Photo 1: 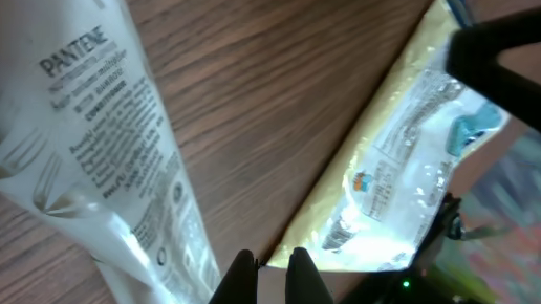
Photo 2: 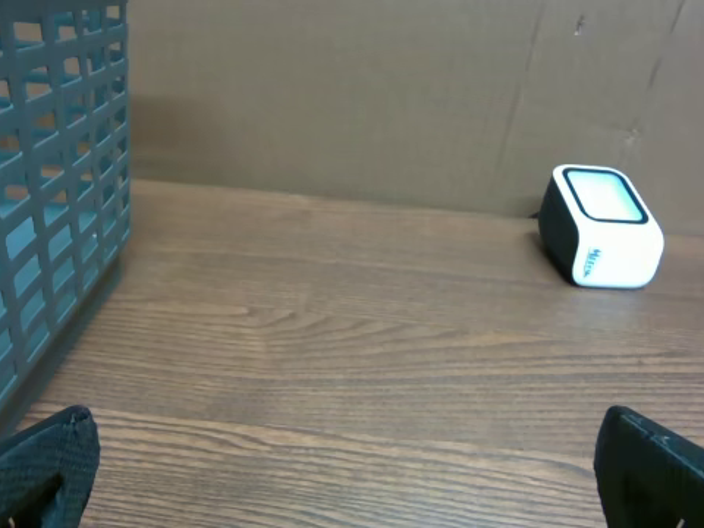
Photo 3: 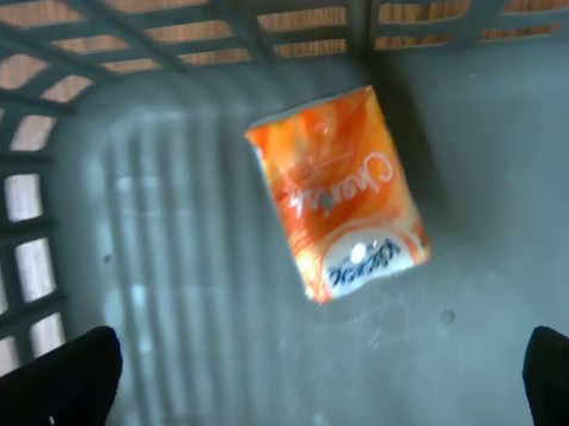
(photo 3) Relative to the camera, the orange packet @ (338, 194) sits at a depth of 14.3 centimeters.
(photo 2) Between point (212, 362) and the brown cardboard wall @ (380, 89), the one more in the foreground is point (212, 362).
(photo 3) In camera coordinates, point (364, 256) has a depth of 14.3 centimeters.
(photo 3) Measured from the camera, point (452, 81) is 15.9 centimeters away.
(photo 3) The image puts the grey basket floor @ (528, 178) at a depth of 16.2 centimeters.
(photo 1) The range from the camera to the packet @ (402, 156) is 25.9 centimeters.
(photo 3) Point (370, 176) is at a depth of 14.1 centimeters.
